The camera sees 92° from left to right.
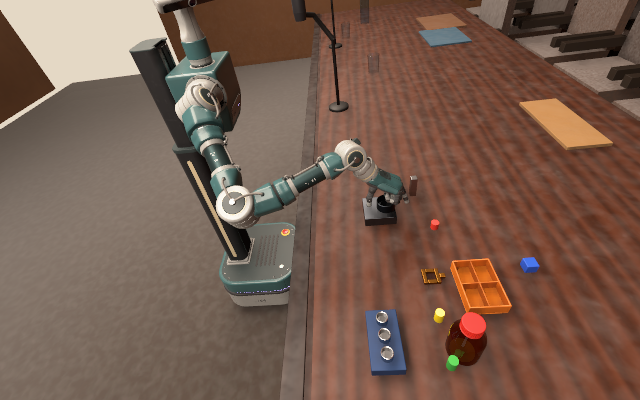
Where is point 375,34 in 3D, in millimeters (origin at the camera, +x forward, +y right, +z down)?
(2402, 430, -1282)

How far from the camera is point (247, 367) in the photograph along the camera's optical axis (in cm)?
141.9

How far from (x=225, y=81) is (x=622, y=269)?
119.9cm

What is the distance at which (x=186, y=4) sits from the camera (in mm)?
811

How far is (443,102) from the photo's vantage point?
1.47 meters

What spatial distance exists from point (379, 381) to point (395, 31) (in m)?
2.47

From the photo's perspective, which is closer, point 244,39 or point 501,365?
point 501,365

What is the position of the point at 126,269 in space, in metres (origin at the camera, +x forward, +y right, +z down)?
(1.948, -1.215, 0.436)

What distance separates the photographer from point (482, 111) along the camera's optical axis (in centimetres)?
136.1

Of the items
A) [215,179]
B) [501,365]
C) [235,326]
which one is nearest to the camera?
[501,365]

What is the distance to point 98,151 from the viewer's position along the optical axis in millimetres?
3175

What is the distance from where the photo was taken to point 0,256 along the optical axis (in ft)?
7.16

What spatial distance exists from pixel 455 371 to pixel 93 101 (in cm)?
529.4

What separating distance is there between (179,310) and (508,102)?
1.94 meters

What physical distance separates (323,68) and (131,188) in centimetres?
187.4

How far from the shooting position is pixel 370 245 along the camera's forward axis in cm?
89.2

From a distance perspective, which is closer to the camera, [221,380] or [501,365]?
[501,365]

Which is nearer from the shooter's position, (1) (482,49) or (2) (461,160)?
(2) (461,160)

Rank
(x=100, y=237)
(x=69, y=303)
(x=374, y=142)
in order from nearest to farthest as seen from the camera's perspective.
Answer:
(x=374, y=142), (x=69, y=303), (x=100, y=237)

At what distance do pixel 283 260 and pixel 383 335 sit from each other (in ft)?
3.06

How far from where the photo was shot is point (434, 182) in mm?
1057

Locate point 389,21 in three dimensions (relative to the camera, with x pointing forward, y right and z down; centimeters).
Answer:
(262.8, 58.9, -151.2)

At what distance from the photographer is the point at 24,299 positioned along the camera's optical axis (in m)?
1.87
